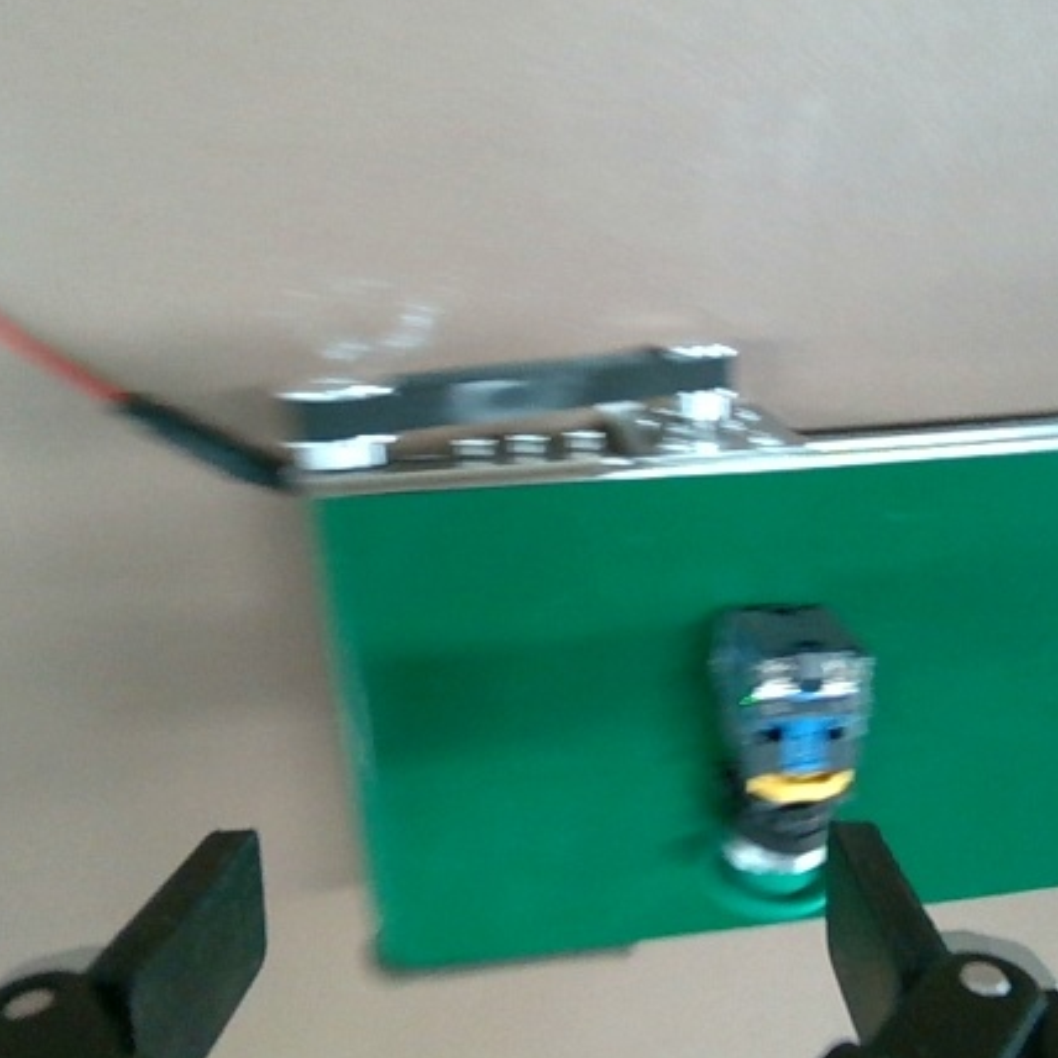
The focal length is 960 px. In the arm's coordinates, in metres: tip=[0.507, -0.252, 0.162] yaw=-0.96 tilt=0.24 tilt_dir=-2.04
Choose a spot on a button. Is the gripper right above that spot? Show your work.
Button: pixel (794, 735)
Spot straight below the gripper: (528, 606)
Gap right in the picture ≈ 0.069 m
Gap up in the picture ≈ -0.032 m
Picture right, in the arm's axes = (cos(yaw), sin(yaw)) = (cos(-0.96), sin(-0.96)) = (0.574, -0.819)
Picture up, in the arm's axes = (-sin(yaw), cos(yaw)) = (0.819, 0.574)
Move = gap right · picture right + gap up · picture up = 0.069 · (0.574, -0.819) + (-0.032) · (0.819, 0.574) = (0.013, -0.075) m
Goal = tip + move = (0.507, -0.252) + (0.013, -0.075) = (0.520, -0.327) m
Distance to move = √(0.013² + (-0.075)²) = 0.076 m
Lined up (within 0.02 m)? 0.076 ≥ 0.02, so no
